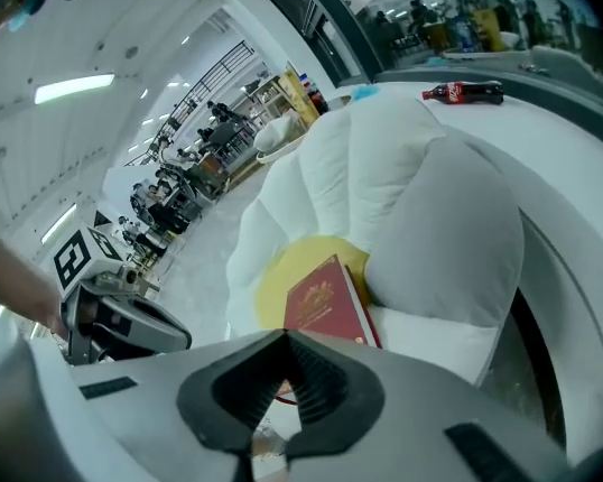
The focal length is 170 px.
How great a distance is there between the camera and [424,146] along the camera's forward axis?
0.225 meters

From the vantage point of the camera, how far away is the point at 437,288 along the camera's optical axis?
0.186m

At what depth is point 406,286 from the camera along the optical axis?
244 millimetres

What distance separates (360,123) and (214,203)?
318.6 cm

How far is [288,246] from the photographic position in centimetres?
66.2

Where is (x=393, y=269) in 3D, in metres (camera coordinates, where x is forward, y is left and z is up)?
(0.281, -0.164, -0.050)

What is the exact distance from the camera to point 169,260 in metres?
2.606

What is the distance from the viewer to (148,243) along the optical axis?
316.1cm

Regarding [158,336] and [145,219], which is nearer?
[158,336]

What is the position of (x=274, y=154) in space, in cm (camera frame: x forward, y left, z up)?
(67.9, 11.4, 37.5)

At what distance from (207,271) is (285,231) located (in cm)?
118.5

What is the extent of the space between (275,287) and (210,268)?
1207mm

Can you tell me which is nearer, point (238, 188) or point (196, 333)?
point (196, 333)

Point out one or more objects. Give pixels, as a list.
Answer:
- cola bottle (462,93)

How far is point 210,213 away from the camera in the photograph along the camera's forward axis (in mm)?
2721

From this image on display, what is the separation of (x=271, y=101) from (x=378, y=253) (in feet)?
11.167

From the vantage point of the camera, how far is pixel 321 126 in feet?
1.467
